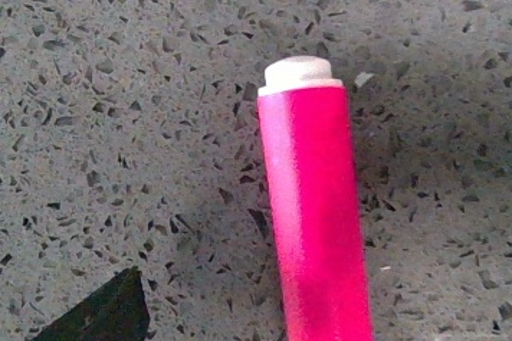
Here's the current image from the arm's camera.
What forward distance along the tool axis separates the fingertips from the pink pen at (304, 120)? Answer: About 0.9 centimetres along the axis.
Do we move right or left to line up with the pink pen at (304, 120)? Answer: From what I can see, left.
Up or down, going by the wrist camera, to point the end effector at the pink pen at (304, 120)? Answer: Needs to go up.
